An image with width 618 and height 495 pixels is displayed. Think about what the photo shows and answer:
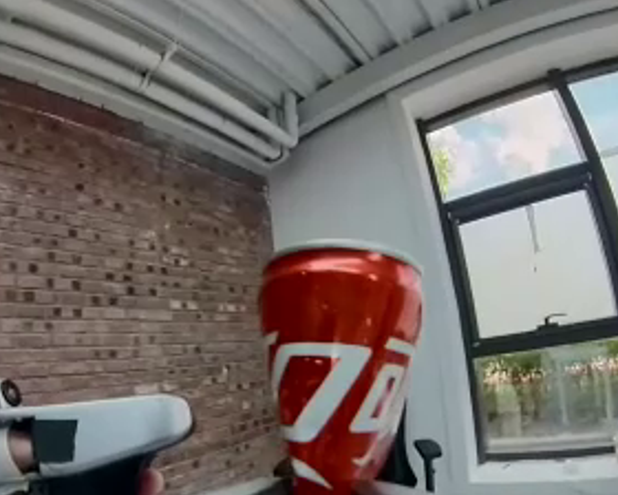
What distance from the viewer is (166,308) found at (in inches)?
62.40

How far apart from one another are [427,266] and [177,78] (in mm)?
1559

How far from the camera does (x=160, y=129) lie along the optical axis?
188.0 cm

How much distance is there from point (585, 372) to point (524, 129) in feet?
4.70

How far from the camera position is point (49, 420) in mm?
114

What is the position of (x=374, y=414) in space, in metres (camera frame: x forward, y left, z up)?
(0.088, -0.019, -0.048)

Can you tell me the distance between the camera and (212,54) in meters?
1.87

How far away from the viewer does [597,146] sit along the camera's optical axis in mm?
1490

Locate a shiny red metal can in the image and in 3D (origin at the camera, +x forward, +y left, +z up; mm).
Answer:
(334, 350), at (90, -7, -29)

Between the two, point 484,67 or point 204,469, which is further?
point 484,67

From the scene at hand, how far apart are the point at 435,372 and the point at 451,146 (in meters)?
1.40

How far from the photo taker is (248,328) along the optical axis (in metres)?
1.96

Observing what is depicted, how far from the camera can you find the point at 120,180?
5.245ft

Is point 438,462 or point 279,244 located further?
point 279,244

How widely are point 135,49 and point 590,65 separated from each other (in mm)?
2408

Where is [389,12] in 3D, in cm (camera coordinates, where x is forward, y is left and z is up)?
(172.7, -42.5, 133.3)

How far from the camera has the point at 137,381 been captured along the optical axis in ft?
4.39

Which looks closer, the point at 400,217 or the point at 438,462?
the point at 438,462
